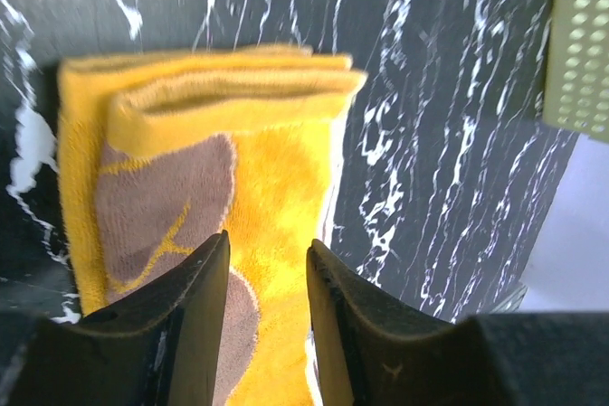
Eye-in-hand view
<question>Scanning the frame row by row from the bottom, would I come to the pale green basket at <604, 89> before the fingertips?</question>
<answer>no</answer>
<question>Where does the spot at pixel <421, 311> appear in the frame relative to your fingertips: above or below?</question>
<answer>below</answer>
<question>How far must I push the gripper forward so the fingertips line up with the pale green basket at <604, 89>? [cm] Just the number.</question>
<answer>22.6</answer>
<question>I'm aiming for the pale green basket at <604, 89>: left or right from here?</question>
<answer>right</answer>
